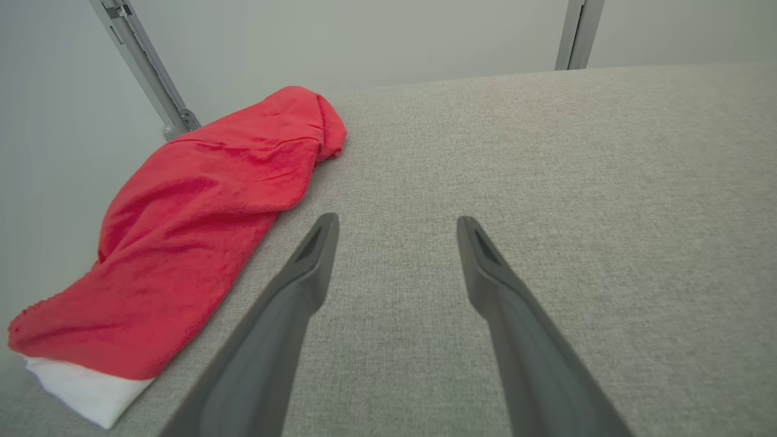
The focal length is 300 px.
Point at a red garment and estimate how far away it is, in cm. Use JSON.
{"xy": [195, 208], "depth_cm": 16.8}
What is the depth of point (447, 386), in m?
0.128
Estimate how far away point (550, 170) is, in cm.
21.2
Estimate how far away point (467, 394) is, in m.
0.125
